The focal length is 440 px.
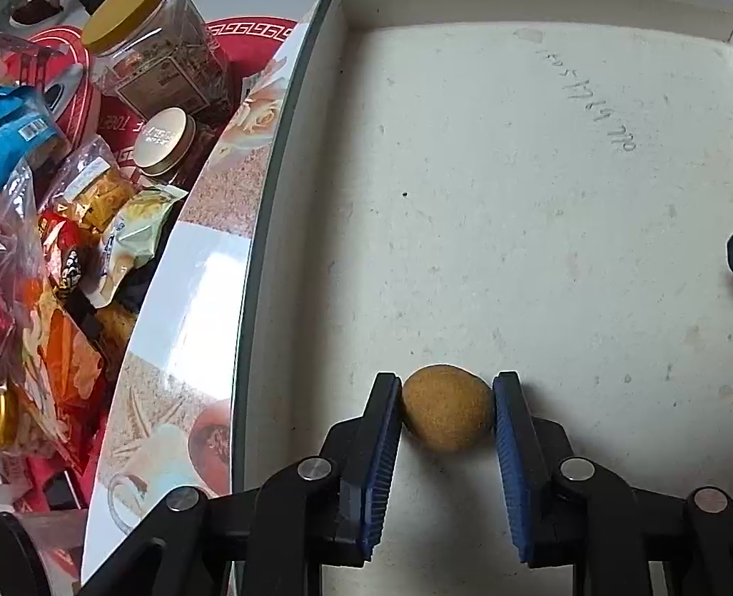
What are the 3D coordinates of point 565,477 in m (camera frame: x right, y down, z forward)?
(0.035, 0.034, 0.071)

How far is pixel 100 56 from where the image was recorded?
329 millimetres

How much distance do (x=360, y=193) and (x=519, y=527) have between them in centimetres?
12.5

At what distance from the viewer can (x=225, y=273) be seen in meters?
0.171

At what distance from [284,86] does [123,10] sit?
292 millimetres

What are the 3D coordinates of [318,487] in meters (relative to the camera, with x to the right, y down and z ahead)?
(-0.010, 0.035, 0.077)

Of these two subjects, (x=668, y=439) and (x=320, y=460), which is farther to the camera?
(x=668, y=439)

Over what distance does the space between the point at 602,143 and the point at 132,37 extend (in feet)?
1.359

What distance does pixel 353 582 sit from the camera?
0.123 meters

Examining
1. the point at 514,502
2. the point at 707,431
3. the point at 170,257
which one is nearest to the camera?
the point at 514,502

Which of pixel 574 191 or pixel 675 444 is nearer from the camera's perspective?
pixel 675 444

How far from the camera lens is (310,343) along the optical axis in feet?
0.484

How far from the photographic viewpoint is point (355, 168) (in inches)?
6.45

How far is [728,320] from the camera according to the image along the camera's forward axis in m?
0.111

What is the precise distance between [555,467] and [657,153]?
0.424 ft

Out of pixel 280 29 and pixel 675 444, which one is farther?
pixel 280 29

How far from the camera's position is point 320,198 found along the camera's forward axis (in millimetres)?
162

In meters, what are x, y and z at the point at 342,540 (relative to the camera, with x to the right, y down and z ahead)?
(-0.006, 0.042, 0.068)

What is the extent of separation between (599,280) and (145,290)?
0.317m

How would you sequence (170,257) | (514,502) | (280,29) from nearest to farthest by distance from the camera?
(514,502) → (170,257) → (280,29)

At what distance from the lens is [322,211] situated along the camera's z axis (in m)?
0.161

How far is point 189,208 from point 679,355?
20.4cm

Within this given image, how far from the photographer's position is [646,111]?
0.459 feet
